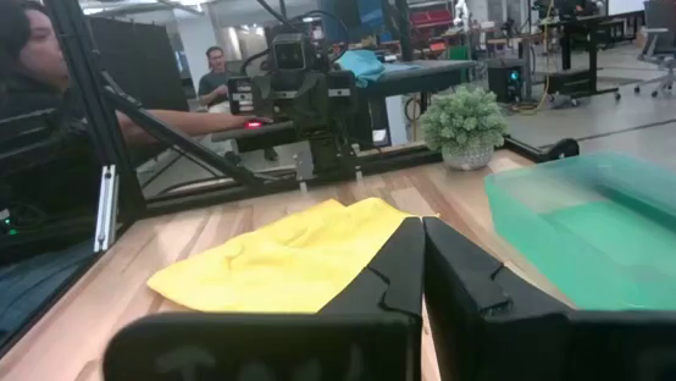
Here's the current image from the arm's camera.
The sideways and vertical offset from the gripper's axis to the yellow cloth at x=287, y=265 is 5 inches left and 9 inches down.
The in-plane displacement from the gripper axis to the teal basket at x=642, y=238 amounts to 11 inches right and 7 inches down.
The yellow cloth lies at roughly 18 inches from the camera.
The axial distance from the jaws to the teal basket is 11 inches.
